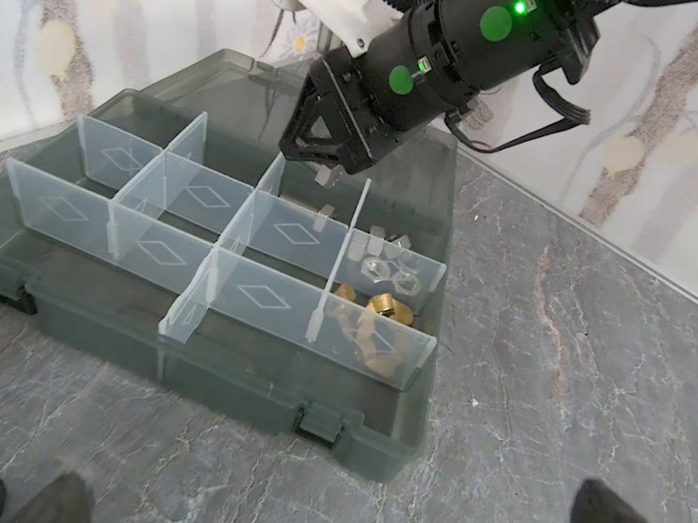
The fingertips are 17.8 cm off the table.
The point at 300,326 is 2.3 cm above the table.
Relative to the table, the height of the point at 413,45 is 18.4 cm.
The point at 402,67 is 17.2 cm above the table.
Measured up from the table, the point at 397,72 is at 16.8 cm.
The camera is 27.6 cm above the table.
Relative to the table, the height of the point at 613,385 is 0.0 cm.
